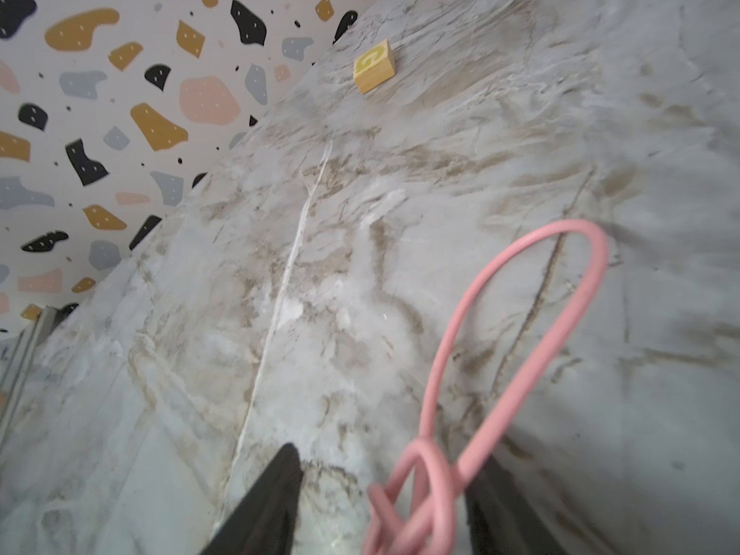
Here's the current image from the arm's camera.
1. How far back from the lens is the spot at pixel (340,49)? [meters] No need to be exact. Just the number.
0.33
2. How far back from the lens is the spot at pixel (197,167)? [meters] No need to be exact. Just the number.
0.42
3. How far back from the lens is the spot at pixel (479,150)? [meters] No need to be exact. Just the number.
0.16
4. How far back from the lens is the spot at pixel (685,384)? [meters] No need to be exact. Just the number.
0.08
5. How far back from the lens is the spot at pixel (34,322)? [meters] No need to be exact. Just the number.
0.42
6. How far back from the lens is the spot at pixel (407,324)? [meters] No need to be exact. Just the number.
0.13
